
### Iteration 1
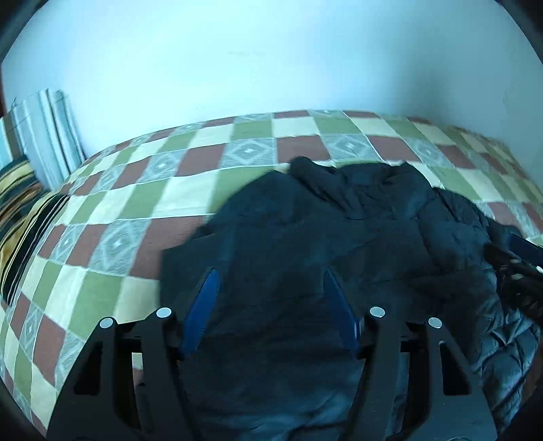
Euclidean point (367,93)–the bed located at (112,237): 69.8cm
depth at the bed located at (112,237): 26.5cm
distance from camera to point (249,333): 15.0cm
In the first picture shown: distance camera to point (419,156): 34.4cm
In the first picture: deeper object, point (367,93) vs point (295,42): Point (367,93)

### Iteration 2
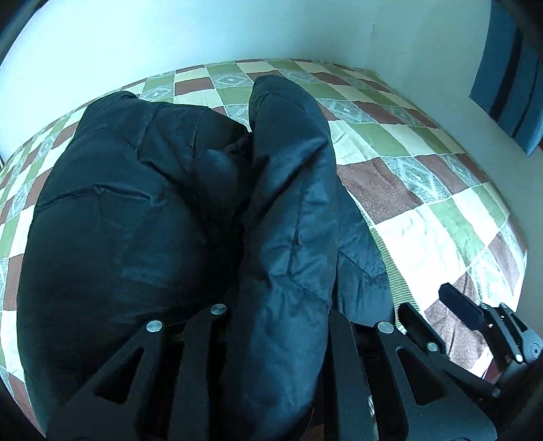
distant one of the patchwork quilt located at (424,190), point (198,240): The patchwork quilt located at (424,190)
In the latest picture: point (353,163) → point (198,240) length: 23.6cm
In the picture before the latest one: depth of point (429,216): 20.0cm
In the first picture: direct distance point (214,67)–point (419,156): 58.0cm
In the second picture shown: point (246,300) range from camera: 7.2cm
